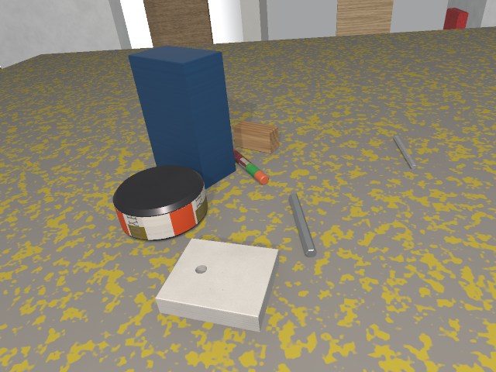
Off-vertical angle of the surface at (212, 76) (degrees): 0°
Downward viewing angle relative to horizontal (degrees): 32°
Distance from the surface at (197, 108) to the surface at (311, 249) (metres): 0.169 m
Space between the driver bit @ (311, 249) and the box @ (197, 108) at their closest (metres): 0.085 m
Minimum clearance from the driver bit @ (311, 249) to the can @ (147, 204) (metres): 0.080 m
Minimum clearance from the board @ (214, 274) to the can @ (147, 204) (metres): 0.024 m
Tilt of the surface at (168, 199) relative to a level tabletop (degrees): 0°
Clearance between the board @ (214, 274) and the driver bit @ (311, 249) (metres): 0.022 m
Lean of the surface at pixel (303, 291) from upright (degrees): 90°
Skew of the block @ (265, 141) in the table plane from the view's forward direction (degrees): 54°
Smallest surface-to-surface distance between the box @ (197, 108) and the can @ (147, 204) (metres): 0.011 m
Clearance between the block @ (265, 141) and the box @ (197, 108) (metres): 0.046 m
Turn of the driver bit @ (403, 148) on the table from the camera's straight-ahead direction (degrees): 8°
